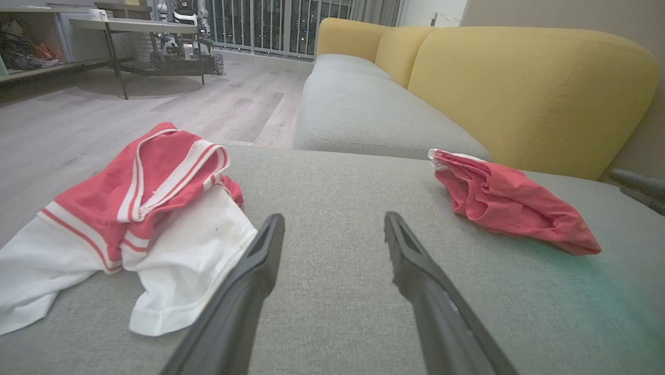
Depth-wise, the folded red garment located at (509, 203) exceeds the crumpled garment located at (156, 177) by 5 centimetres.
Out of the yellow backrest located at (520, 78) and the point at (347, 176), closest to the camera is the point at (347, 176).
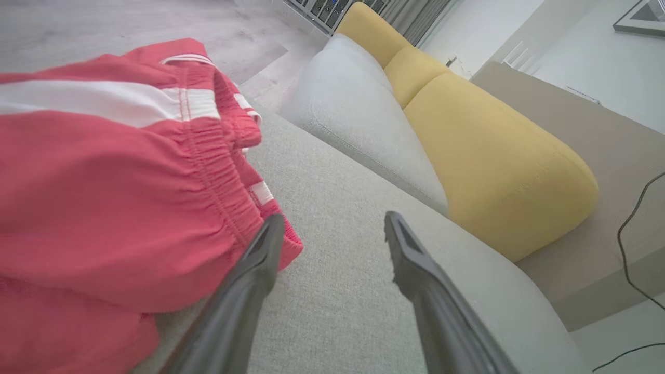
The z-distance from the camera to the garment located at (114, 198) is 11 centimetres.
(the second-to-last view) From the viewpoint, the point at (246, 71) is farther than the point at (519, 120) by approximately 239 centimetres.
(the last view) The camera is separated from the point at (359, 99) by 90 centimetres.
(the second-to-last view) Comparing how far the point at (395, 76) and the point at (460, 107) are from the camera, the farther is the point at (395, 76).
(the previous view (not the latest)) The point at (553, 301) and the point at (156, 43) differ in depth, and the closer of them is the point at (553, 301).
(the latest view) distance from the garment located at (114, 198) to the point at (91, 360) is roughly 8 centimetres
